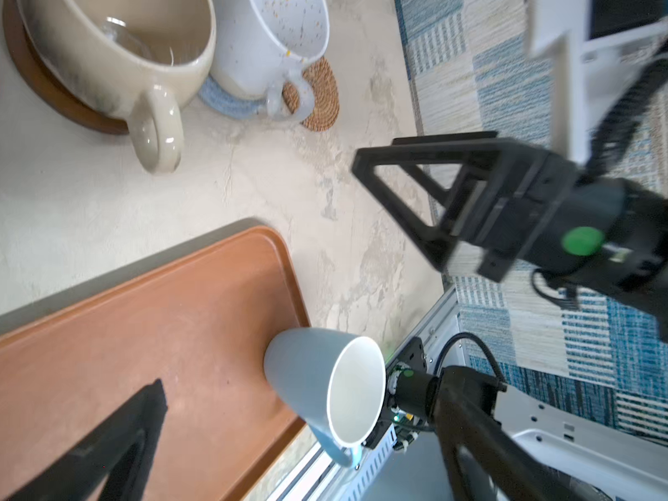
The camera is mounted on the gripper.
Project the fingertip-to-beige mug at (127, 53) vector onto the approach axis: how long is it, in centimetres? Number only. 11.3
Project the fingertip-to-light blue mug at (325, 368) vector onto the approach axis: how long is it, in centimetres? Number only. 10.1
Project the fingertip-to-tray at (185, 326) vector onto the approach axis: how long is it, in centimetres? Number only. 13.2
